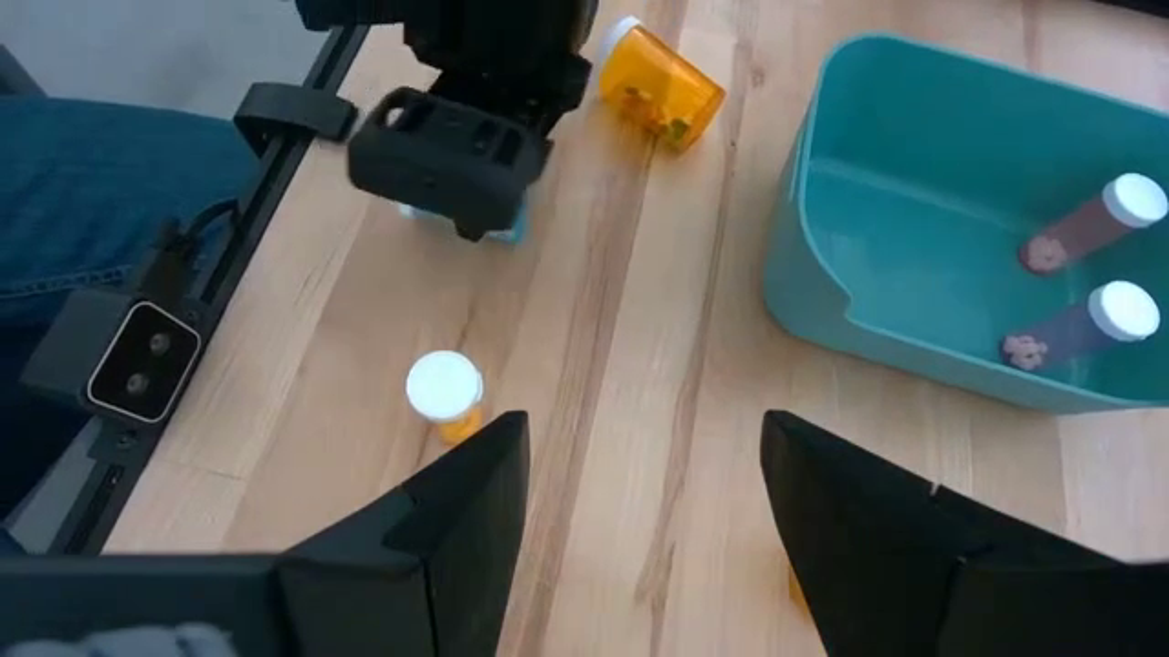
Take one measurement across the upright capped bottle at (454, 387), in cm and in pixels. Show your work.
True span ≈ 2.6 cm
Opposite edges: (423, 417), (476, 367)
Span in pixels = √((476 − 423)² + (417 − 367)²) = 73 px
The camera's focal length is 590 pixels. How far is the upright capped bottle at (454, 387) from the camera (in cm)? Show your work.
Distance from the camera = focal length × true span ÷ span in pixels = 590 × 2.6 ÷ 73 = 21.0 cm
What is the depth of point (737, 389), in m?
0.291
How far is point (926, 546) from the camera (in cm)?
6.2
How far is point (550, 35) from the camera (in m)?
0.206
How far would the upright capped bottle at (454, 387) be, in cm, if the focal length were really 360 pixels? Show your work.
Distance from the camera = focal length × true span ÷ span in pixels = 360 × 2.6 ÷ 73 = 12.8 cm
